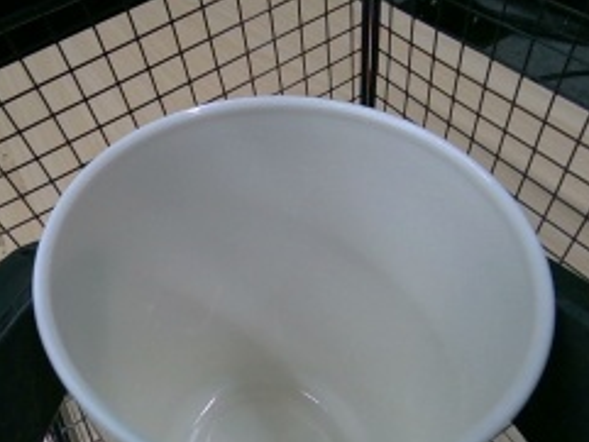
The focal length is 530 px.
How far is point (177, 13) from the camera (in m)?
0.461
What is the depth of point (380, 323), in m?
0.102
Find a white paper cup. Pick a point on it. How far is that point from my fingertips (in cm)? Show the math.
Where the fingertips would meet: at (260, 267), depth ≈ 11.2 cm
White paper cup: at (289, 338), depth ≈ 12.1 cm
Ahead = object depth − fingertip depth = 12.1 − 11.2 = 0.9 cm
Right of the fingertips ≈ 0.7 cm
Down from the fingertips ≈ 1.7 cm
Distance = √(ahead² + right² + down²) = √(0.9² + 0.7² + 1.7²) = 2.0 cm
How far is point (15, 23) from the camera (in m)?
0.163
